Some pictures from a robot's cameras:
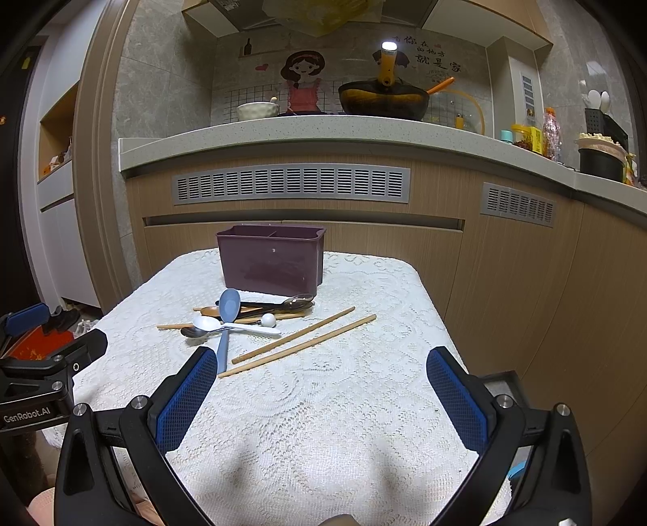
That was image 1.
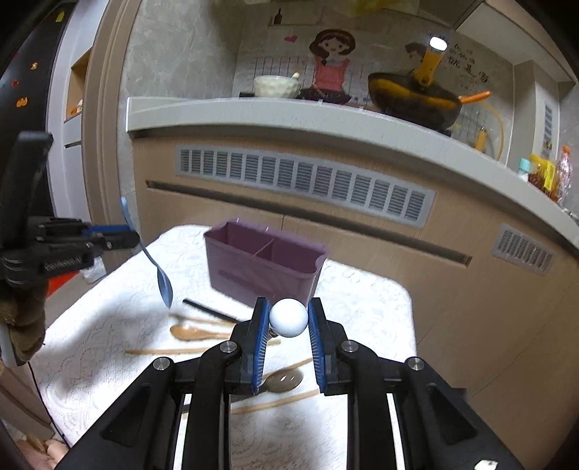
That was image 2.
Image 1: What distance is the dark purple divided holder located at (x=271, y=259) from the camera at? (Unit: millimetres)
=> approx. 404 mm
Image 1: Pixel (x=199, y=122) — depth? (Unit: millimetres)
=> approx. 871 mm
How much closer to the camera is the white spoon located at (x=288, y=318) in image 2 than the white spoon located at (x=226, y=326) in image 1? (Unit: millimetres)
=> 223 mm
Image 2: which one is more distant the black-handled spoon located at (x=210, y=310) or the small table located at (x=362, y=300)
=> the small table
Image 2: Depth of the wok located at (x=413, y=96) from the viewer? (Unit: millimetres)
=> approx. 399 mm
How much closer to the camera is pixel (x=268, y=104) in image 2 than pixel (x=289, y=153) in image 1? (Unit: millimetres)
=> 154 mm
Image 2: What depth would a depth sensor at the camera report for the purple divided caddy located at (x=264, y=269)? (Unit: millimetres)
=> approx. 306 mm
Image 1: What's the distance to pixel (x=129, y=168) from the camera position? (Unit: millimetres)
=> approx. 515 mm
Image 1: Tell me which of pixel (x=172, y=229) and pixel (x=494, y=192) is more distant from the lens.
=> pixel (x=172, y=229)
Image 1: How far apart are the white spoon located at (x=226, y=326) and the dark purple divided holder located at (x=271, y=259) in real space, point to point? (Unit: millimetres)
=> approx. 134 mm
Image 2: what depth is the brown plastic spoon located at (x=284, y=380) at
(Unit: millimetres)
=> approx. 253 mm
